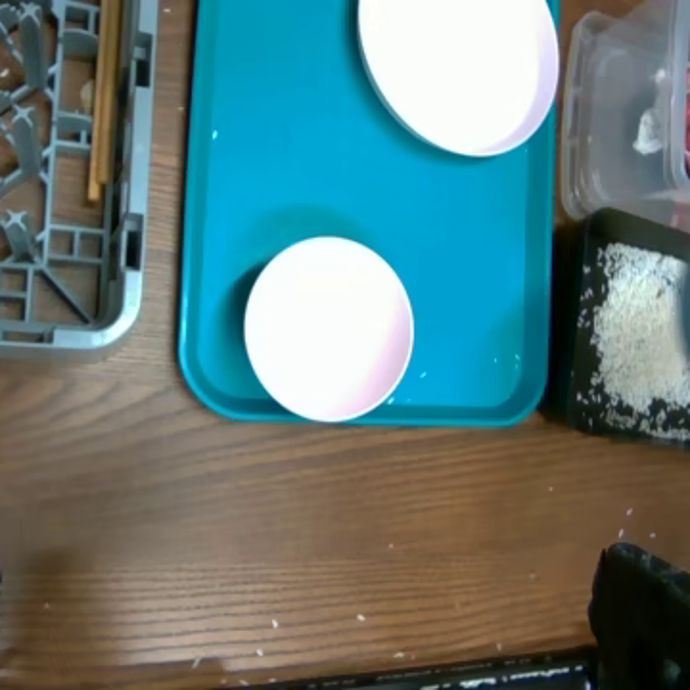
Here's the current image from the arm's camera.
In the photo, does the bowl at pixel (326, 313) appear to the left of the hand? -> no
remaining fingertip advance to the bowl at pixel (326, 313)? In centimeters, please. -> That'd be 33 centimeters.
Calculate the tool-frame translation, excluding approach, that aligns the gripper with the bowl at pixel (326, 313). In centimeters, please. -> Move the gripper 2 centimeters to the right and 10 centimeters down.
